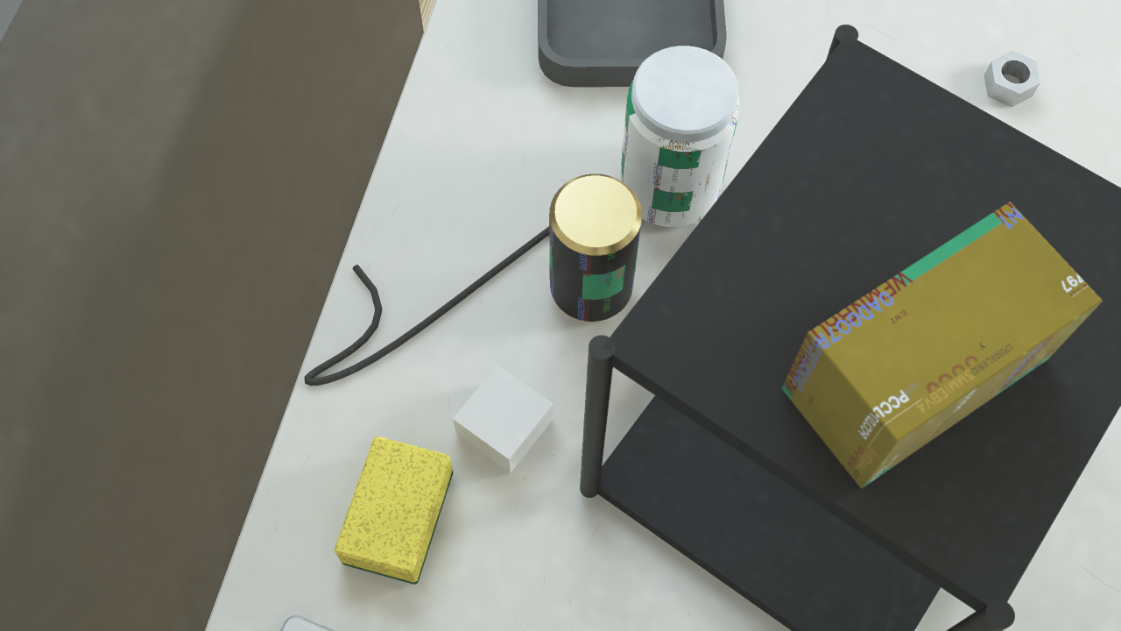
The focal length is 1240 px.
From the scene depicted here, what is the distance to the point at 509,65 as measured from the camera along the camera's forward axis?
107.8 centimetres

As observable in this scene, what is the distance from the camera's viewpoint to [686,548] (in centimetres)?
88.5

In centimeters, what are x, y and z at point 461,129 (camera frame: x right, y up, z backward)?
(-8.4, 15.8, -105.0)

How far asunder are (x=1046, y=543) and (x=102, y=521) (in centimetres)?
84.8

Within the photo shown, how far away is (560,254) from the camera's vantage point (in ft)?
2.925

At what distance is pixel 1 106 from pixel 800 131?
55.6 cm

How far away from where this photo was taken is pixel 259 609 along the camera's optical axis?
2.894 ft

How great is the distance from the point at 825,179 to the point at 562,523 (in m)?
0.334

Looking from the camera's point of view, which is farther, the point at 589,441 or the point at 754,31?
the point at 754,31

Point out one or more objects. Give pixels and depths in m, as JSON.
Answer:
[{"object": "nut", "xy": [1015, 69], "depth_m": 1.068}, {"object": "jar", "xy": [679, 133], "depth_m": 0.887}]

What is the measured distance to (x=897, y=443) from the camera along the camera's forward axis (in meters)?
0.578

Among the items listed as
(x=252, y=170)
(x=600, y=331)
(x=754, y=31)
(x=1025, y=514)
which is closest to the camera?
(x=1025, y=514)

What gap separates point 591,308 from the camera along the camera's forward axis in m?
0.950

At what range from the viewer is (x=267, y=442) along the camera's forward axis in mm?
1647

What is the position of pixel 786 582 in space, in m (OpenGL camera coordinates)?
(0.160, -0.188, -0.875)

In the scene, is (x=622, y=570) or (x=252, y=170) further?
(x=252, y=170)

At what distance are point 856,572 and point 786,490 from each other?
75mm

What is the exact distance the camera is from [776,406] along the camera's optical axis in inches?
26.15
